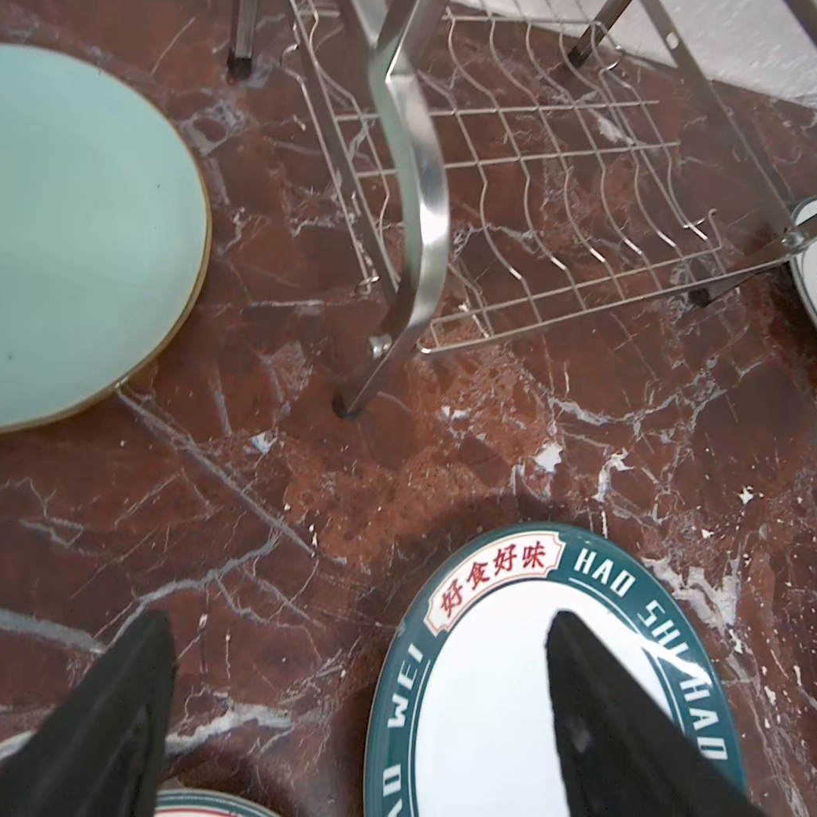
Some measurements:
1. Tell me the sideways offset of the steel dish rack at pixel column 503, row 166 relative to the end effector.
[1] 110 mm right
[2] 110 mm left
1
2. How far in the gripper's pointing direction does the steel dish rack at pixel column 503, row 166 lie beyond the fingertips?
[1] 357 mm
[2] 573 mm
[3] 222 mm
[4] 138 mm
1
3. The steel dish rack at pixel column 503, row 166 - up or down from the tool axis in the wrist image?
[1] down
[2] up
2
